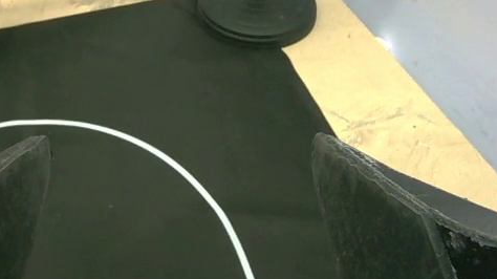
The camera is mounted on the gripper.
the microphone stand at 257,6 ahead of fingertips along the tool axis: 10 inches
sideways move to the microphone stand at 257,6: 3 inches to the right
